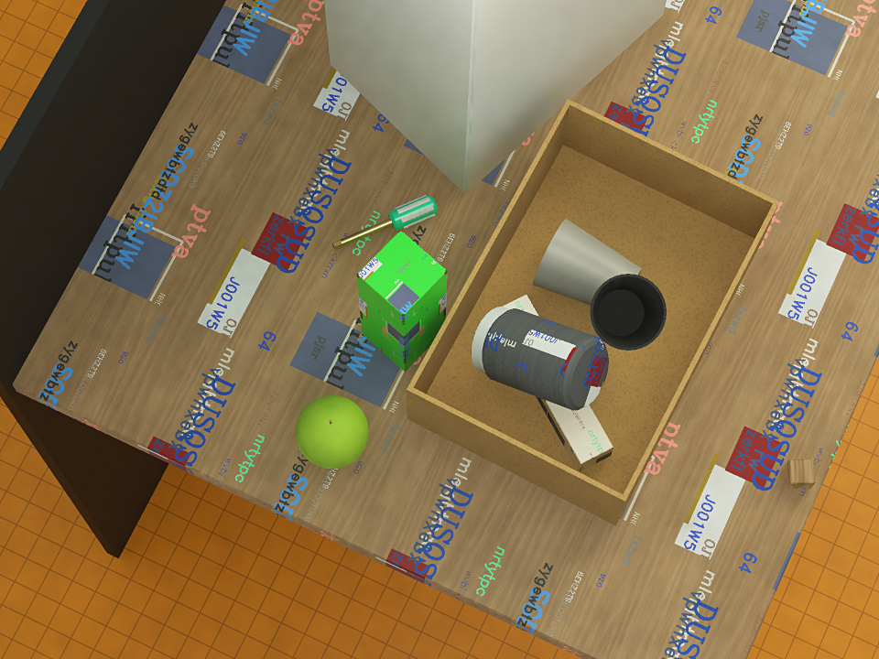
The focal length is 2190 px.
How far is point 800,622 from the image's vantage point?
3.313m

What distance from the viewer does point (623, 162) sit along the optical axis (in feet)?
8.184

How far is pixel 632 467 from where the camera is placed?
2.422 metres

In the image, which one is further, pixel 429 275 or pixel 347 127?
pixel 347 127

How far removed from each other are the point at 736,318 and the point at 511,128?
1.095 ft

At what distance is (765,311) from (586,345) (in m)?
0.281

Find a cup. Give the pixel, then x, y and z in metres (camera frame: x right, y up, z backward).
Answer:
(579, 264), at (0.154, 0.072, -2.411)

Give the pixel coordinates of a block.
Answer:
[799,473]

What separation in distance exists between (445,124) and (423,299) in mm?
222

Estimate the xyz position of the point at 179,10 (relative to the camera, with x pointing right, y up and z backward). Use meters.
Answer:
(-0.290, 0.356, -2.438)

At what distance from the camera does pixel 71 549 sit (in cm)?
333.9

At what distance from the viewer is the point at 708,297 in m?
2.482

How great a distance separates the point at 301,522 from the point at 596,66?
0.629 meters

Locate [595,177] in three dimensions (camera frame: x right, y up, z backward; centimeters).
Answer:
(18.0, 17.6, -252.5)

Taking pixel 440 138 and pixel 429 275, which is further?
pixel 440 138

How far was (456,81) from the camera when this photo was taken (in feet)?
7.392

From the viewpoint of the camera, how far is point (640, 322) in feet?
7.879

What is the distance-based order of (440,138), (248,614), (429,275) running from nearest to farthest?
1. (429,275)
2. (440,138)
3. (248,614)

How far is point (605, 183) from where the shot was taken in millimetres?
2523
